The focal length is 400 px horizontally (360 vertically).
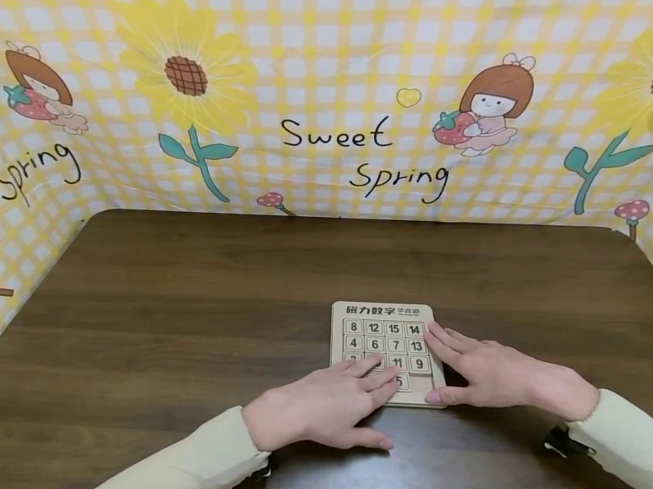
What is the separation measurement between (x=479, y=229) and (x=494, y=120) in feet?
0.83

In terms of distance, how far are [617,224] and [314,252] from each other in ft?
1.81

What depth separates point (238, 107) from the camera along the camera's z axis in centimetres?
55.3

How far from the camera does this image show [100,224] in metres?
0.73

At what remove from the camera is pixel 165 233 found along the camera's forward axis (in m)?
0.72

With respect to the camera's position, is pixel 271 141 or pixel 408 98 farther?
pixel 271 141

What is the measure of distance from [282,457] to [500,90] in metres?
0.57

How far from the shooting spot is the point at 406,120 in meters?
0.57

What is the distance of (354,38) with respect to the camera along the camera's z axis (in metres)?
0.48

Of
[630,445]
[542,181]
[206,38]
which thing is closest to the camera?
[630,445]

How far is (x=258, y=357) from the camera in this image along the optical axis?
53.8 centimetres

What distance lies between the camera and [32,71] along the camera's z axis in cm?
53.6

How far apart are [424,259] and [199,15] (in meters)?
0.50

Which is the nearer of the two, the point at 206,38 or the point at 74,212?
the point at 206,38

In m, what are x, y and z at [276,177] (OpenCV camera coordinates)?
(-0.083, -0.122, 0.664)

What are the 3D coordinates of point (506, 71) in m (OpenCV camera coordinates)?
(0.229, -0.244, 0.525)

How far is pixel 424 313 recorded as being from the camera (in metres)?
0.59

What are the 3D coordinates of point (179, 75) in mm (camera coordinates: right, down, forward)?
(-192, -245, 525)

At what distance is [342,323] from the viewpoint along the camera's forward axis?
570mm

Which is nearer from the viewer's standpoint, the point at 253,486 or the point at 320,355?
the point at 253,486

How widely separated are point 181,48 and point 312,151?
8.85 inches

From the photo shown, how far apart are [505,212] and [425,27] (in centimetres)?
38.7

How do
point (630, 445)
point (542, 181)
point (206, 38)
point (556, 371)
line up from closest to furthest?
point (630, 445), point (556, 371), point (206, 38), point (542, 181)
